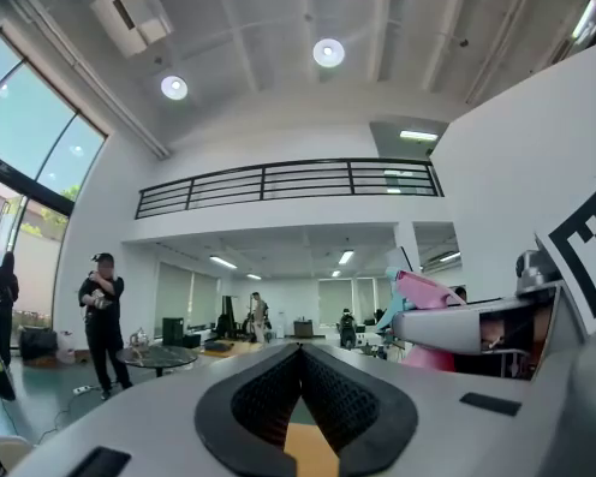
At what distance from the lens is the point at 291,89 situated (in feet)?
12.30

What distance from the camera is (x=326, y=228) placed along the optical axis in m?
2.66

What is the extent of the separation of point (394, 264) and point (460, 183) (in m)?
1.84

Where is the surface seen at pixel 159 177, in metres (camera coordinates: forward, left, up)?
(3.634, 3.270, 1.513)

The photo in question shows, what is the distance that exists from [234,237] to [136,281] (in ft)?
8.24

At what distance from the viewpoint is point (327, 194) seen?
2900 mm

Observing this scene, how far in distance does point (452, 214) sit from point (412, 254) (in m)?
1.09

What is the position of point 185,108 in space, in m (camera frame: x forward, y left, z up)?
(3.742, 2.848, 3.384)

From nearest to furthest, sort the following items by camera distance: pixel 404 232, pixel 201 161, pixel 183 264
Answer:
pixel 404 232, pixel 201 161, pixel 183 264

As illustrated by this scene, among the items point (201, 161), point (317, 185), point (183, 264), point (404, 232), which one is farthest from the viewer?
point (183, 264)

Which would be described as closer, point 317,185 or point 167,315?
point 317,185

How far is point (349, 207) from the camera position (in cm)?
254.7

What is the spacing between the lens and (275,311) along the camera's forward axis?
711.4cm

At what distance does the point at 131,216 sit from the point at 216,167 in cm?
219.8

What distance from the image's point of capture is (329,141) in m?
3.34

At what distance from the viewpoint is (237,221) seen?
8.794 ft

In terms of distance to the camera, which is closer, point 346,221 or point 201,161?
point 346,221

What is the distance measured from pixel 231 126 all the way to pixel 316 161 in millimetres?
2192

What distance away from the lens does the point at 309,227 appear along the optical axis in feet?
8.63

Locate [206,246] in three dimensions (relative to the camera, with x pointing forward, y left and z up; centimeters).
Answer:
(407.8, 220.0, -17.7)

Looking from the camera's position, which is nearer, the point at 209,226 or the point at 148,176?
the point at 209,226

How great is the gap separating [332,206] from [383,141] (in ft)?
10.01

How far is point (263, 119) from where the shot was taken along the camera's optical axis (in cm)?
356.5
